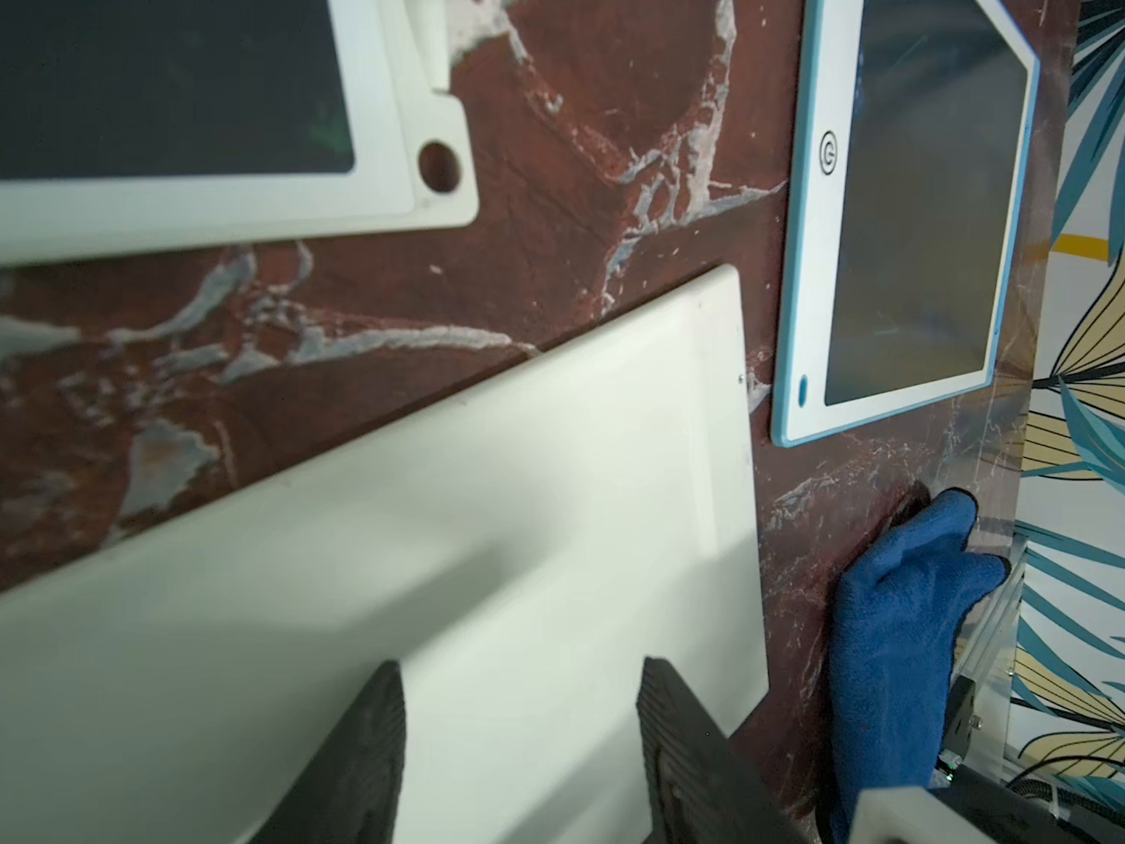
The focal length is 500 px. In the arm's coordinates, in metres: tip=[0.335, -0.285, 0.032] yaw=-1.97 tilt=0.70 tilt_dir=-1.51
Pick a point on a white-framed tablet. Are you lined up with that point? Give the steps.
White-framed tablet: pixel (918, 83)
Spot straight below the gripper: (473, 631)
Gap right in the image: about 0.214 m
Gap up in the image: about 0.149 m
Image right, in the arm's axes = (cos(yaw), sin(yaw)) = (cos(-1.97), sin(-1.97)) = (-0.389, -0.921)
Image up, in the arm's axes = (-sin(yaw), cos(yaw)) = (0.921, -0.389)
Move = gap right * image right + gap up * image up = 0.214 * (-0.389, -0.921) + 0.149 * (0.921, -0.389) = (0.054, -0.255) m
Goal = tip + move = (0.335, -0.285) + (0.054, -0.255) = (0.389, -0.540) m
Length of the move = sqrt(0.054^2 + (-0.255)^2) = 0.261 m
Lined up (within 0.02 m)? 0.261 >= 0.02, so no
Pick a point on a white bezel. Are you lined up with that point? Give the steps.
White bezel: pixel (176, 215)
Spot straight below the gripper: (473, 631)
Gap right in the image: about -0.046 m
Gap up in the image: about 0.077 m
Image right, in the arm's axes = (cos(yaw), sin(yaw)) = (cos(-1.97), sin(-1.97)) = (-0.389, -0.921)
Image up, in the arm's axes = (-sin(yaw), cos(yaw)) = (0.921, -0.389)
Move = gap right * image right + gap up * image up = -0.046 * (-0.389, -0.921) + 0.077 * (0.921, -0.389) = (0.089, 0.012) m
Goal = tip + move = (0.335, -0.285) + (0.089, 0.012) = (0.424, -0.273) m
Length of the move = sqrt(0.089^2 + 0.012^2) = 0.090 m
Lined up (within 0.02 m)? 0.090 >= 0.02, so no
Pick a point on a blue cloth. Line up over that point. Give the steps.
Blue cloth: pixel (908, 590)
Spot straight below the gripper: (473, 631)
Gap right in the image: about 0.227 m
Gap up in the image: about -0.062 m (measured in the arm's xy plane; from this camera angle, the point appears above the landing spot)
Image right, in the arm's axes = (cos(yaw), sin(yaw)) = (cos(-1.97), sin(-1.97)) = (-0.389, -0.921)
Image up, in the arm's axes = (-sin(yaw), cos(yaw)) = (0.921, -0.389)
Move = gap right * image right + gap up * image up = 0.227 * (-0.389, -0.921) + (-0.062) * (0.921, -0.389) = (-0.145, -0.185) m
Goal = tip + move = (0.335, -0.285) + (-0.145, -0.185) = (0.190, -0.470) m
Length of the move = sqrt((-0.145)^2 + (-0.185)^2) = 0.235 m
Lined up before the move (within 0.02 m)? 0.235 >= 0.02, so no
